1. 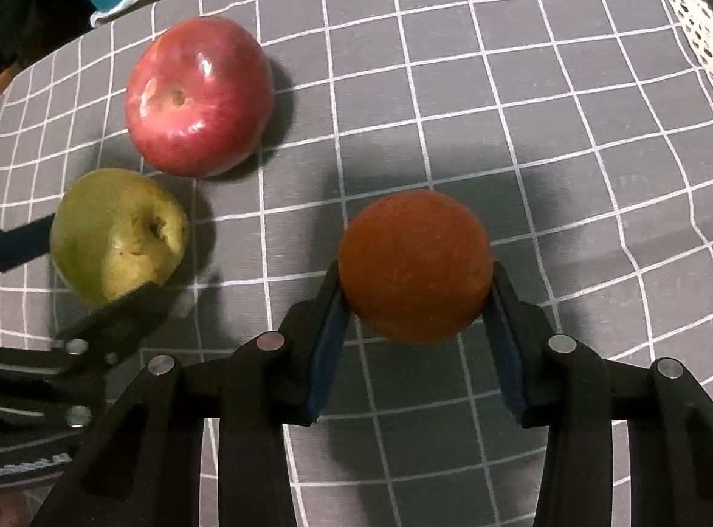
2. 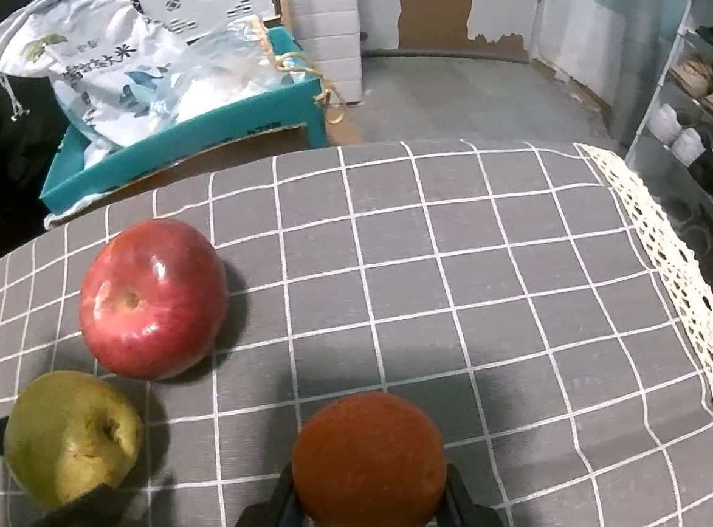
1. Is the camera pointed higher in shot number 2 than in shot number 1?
Yes.
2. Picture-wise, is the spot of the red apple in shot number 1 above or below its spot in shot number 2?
Above.
